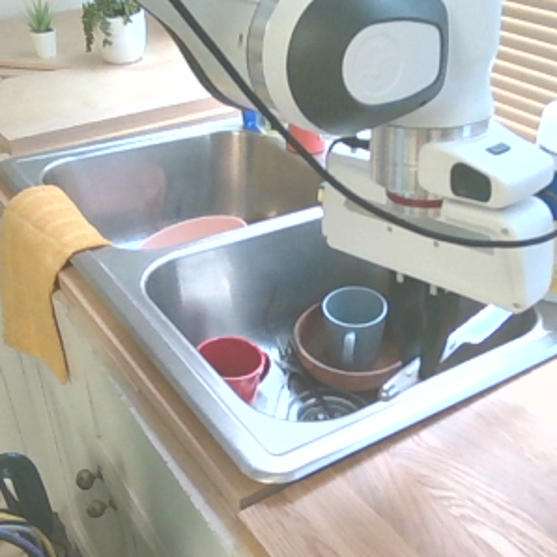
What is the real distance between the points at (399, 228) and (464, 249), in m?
0.063
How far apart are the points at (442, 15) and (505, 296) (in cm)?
19.4
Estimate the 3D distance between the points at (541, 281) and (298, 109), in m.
0.218
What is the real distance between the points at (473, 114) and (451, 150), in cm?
2.9
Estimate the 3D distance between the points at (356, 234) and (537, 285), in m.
0.161
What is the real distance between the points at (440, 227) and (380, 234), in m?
0.062
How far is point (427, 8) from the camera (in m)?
0.429
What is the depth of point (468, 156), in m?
0.496
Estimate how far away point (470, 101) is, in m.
0.496
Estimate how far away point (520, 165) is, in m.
0.495
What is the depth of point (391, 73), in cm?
43.2
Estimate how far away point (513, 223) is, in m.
0.495
